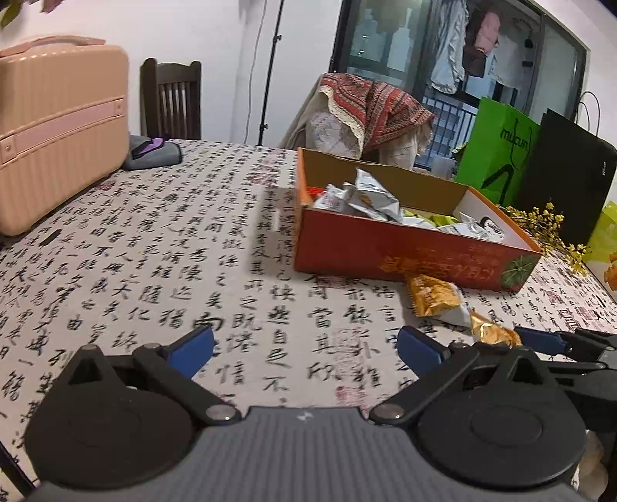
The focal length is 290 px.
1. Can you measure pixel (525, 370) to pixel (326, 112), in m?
1.203 m
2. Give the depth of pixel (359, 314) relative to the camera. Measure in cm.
25.5 cm
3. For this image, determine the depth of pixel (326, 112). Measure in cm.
109.1 cm
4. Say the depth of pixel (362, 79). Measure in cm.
112.0 cm
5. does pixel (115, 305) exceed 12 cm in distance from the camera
Yes
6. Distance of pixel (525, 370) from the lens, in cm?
7.3 cm
